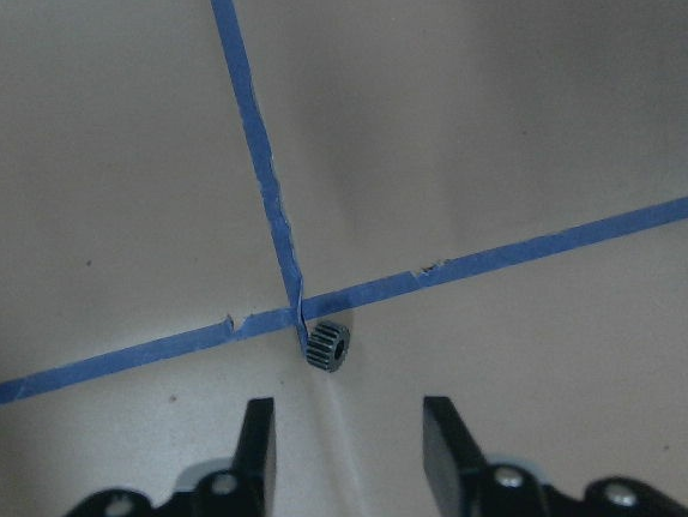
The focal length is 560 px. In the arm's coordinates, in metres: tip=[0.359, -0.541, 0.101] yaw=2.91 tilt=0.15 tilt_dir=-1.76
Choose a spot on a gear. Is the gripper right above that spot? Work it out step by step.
Gear: at (330, 337)
Where the gripper would land: (335, 362)
Offset right in the image: about -0.002 m
Offset up in the image: about 0.012 m
Image right, in the arm's axes = (cos(yaw), sin(yaw)) = (cos(2.91), sin(2.91)) = (-0.973, 0.230)
Image up, in the arm's axes = (-sin(yaw), cos(yaw)) = (-0.230, -0.973)
Move = offset right * image right + offset up * image up = -0.002 * (-0.973, 0.230) + 0.012 * (-0.230, -0.973) = (-0.001, -0.012) m
Goal = tip + move = (0.359, -0.541) + (-0.001, -0.012) = (0.358, -0.553) m
Distance to move = sqrt((-0.001)^2 + (-0.012)^2) = 0.012 m
Lined up (within 0.02 m)? 0.012 < 0.02, so yes
